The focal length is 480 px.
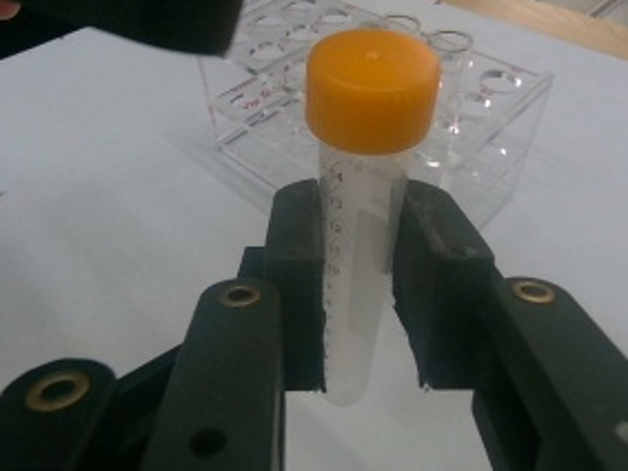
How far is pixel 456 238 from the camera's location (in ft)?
0.26

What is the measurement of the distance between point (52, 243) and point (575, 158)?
29.1cm

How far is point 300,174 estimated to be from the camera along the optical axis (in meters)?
0.28

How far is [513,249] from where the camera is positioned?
23.4cm

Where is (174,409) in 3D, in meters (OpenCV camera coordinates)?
(-0.015, 0.019, 0.052)

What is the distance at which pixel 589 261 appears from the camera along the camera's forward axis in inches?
8.94

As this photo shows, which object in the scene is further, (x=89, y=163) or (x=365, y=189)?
(x=89, y=163)

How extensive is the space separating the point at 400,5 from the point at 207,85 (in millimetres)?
236

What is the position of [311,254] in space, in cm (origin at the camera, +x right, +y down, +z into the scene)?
(0.0, 0.3, 7.5)

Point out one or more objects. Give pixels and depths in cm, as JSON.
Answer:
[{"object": "orange-capped tube", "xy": [358, 183], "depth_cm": 7.6}]

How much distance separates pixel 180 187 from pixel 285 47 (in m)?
0.10

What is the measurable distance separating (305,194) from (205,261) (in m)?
0.16

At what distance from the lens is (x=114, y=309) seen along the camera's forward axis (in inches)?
8.70

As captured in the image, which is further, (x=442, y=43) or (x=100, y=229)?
(x=100, y=229)

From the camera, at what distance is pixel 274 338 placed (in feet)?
0.21

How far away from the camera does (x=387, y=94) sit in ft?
0.20

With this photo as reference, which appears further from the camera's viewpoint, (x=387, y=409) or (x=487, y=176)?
(x=487, y=176)

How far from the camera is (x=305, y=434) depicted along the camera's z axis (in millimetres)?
181
